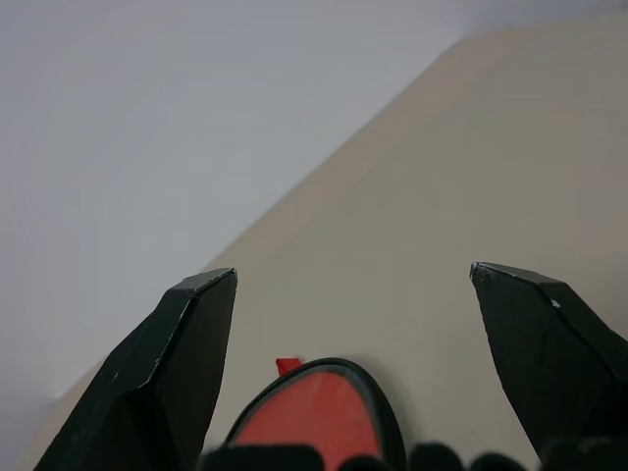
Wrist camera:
1. Depth-wise, point (x=363, y=428) or point (x=411, y=53): which comes first?
point (x=363, y=428)
2. Is it the case that point (x=378, y=376) is closer to the camera than point (x=222, y=260)? (Y/N)
Y
3. Can you see whether point (x=361, y=419) or point (x=232, y=101) is farther from the camera?
point (x=232, y=101)
